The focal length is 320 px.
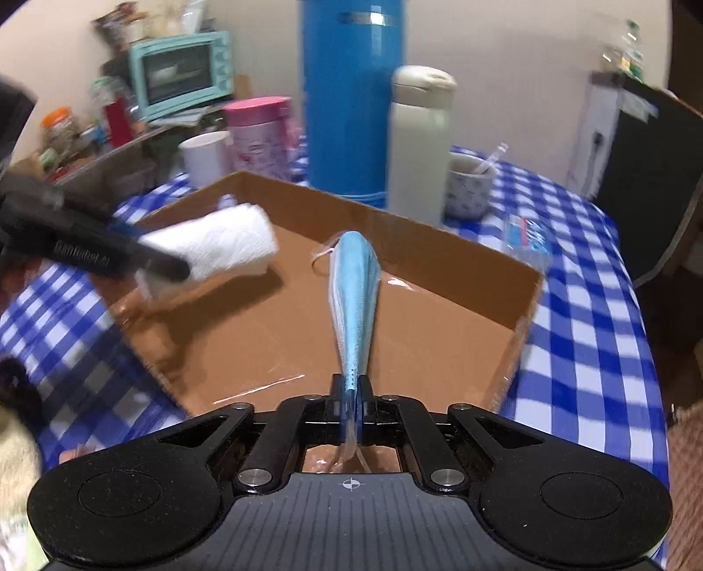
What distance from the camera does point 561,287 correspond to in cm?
30.0

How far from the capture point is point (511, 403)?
205 millimetres

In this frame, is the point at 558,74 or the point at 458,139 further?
the point at 458,139

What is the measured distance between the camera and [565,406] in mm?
199

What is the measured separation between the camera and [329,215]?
31.2 centimetres

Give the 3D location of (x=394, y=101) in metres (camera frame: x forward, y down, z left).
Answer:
(0.289, -0.207, -0.045)

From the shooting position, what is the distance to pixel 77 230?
0.377 ft

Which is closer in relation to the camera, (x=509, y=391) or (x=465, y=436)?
(x=465, y=436)

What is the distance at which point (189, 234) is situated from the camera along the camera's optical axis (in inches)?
8.82

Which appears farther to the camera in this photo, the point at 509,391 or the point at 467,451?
the point at 509,391

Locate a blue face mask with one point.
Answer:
[356, 299]

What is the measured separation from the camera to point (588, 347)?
0.240 metres

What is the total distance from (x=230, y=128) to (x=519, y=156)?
2.903ft

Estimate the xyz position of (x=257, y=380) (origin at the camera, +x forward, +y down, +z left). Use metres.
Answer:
(0.224, 0.054, 0.066)

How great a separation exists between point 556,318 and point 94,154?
115.7 cm

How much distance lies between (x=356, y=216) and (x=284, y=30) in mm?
1110

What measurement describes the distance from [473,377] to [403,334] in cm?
6.4

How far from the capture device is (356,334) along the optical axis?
15.3 centimetres

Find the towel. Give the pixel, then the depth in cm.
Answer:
(220, 251), 23.8 cm
